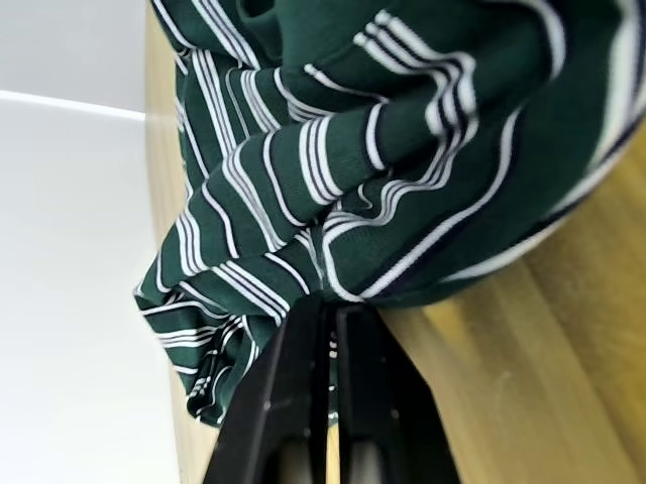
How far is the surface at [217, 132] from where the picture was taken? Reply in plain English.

It's roughly 159 mm from the lens.

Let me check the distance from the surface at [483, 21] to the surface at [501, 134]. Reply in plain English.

That's roughly 23 mm.

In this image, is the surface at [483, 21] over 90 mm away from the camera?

No.

